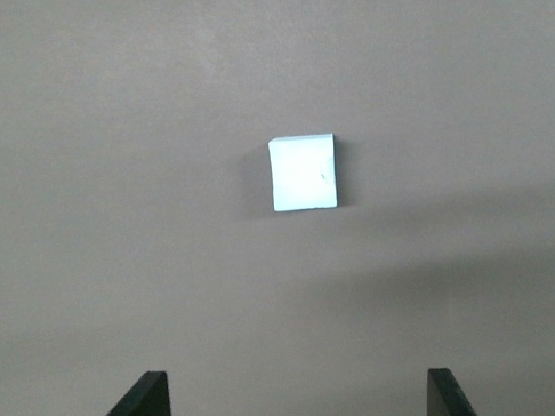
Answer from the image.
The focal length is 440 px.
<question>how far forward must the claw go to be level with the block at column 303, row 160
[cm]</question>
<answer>24.7</answer>
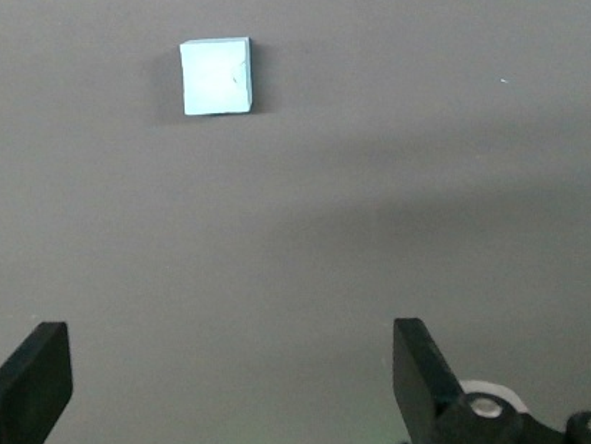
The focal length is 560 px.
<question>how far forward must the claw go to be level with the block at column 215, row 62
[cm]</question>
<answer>33.6</answer>
